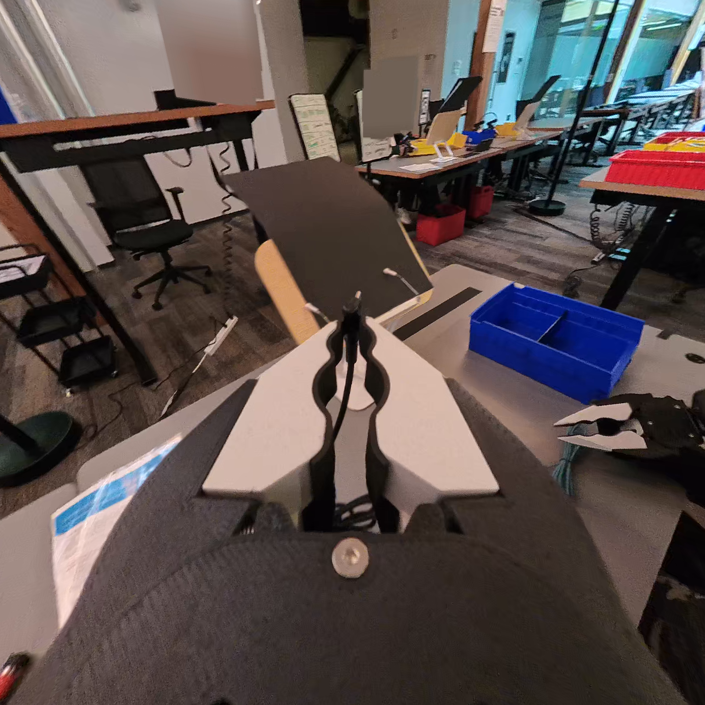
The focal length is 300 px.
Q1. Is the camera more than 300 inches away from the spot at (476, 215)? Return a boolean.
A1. False

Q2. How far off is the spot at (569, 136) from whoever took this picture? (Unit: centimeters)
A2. 303.8 centimeters.

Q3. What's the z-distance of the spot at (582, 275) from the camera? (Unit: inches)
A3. 92.4 inches.

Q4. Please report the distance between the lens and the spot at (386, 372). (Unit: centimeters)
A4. 9.8 centimeters.

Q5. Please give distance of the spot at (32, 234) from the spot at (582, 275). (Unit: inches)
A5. 152.5 inches.

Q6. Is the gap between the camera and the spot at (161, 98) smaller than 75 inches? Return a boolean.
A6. True

